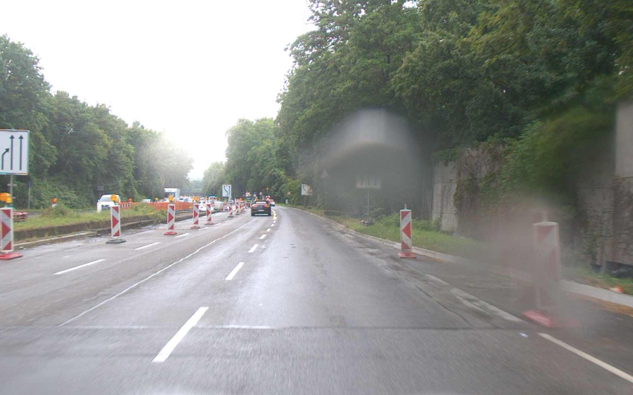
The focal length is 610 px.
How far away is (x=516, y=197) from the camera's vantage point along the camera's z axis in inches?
959

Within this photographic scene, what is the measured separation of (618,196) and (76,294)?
11.9 m

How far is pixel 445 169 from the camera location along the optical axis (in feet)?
103

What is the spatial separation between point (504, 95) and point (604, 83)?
6236 mm

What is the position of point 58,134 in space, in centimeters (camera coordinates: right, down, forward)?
(-3247, -760, 7642)

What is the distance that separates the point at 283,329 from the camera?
24.1ft

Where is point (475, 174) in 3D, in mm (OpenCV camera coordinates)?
(6964, -962, 26710)

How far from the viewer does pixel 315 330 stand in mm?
7216

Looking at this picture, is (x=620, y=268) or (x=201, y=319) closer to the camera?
(x=201, y=319)

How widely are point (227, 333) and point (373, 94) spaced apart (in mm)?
31156

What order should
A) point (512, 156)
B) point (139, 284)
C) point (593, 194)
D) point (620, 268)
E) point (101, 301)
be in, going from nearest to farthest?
point (101, 301), point (139, 284), point (620, 268), point (593, 194), point (512, 156)

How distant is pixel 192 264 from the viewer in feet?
47.0

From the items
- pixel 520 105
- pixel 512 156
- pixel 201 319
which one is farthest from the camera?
pixel 520 105

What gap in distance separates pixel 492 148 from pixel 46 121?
55.8 meters

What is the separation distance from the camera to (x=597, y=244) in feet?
66.2

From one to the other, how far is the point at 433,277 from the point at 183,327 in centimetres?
633

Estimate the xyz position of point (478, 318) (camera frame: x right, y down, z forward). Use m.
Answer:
(2.16, 1.55, 8.11)

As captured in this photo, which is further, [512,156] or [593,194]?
[512,156]

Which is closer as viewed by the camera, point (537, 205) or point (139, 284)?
point (139, 284)

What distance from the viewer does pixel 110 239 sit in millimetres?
23492

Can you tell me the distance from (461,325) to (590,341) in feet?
4.91

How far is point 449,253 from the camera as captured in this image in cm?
1576

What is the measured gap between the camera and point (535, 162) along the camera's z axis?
2246cm
